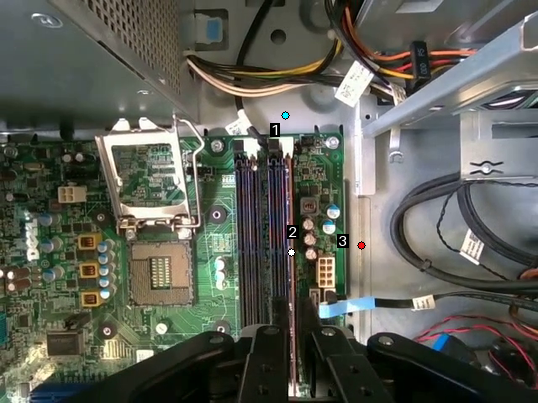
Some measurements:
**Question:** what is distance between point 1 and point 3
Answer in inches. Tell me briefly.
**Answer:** Approximately 3.9in.

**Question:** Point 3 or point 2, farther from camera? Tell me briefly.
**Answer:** I think point 3.

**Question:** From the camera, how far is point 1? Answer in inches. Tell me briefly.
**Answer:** 8.6in from the camera.

